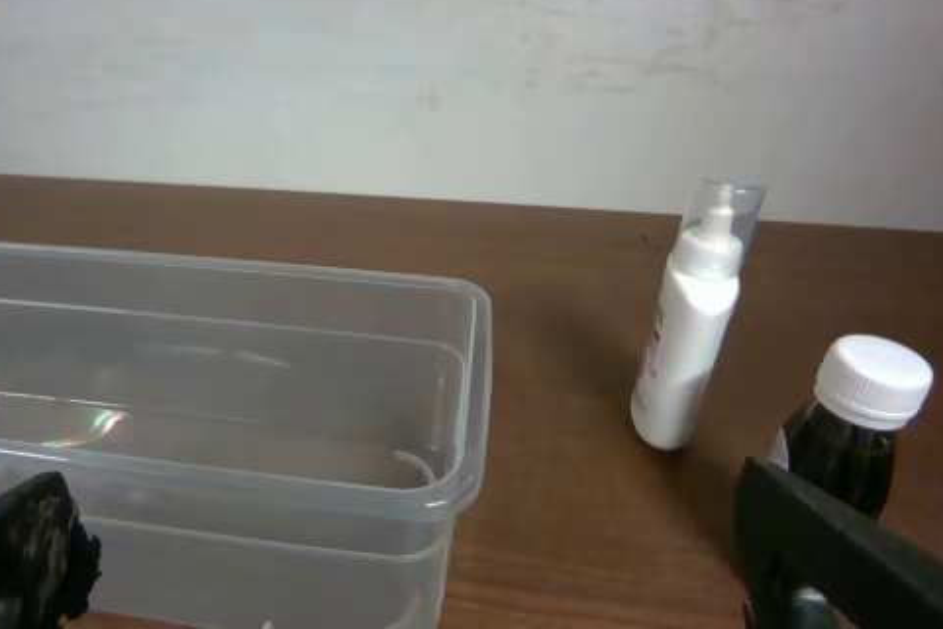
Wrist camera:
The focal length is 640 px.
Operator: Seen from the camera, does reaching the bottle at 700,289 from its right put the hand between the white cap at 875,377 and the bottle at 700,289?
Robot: yes
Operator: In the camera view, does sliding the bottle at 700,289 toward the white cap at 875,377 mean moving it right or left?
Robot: right
